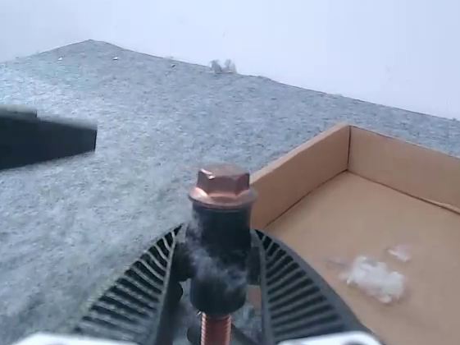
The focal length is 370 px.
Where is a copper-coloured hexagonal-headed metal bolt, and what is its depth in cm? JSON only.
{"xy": [223, 187], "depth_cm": 10.5}
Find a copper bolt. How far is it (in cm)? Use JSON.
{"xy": [216, 329], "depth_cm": 11.2}
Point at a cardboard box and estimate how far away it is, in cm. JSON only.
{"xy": [356, 191], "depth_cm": 26.4}
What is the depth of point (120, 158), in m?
0.310
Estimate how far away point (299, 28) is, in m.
0.416
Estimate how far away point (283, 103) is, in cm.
40.0
